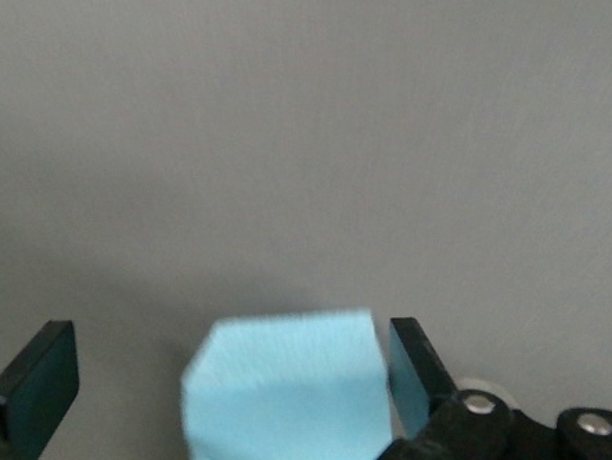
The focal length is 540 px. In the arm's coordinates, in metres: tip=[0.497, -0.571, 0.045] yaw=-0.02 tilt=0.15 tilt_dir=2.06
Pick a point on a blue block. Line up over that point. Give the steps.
Blue block: pixel (284, 394)
Going straight down, the gripper lands at: (247, 325)
Gap right in the picture: about 0.013 m
Gap up in the picture: about -0.021 m
Picture right, in the arm's axes = (cos(yaw), sin(yaw)) = (cos(-0.02), sin(-0.02)) = (1.000, -0.020)
Picture up, in the arm's axes = (-sin(yaw), cos(yaw)) = (0.020, 1.000)
Move = gap right * picture right + gap up * picture up = 0.013 * (1.000, -0.020) + (-0.021) * (0.020, 1.000) = (0.013, -0.021) m
New position = tip + move = (0.497, -0.571) + (0.013, -0.021) = (0.510, -0.592) m
Distance to move = sqrt(0.013^2 + (-0.021)^2) = 0.025 m
Lined up before the move (within 0.02 m)? 0.025 >= 0.02, so no
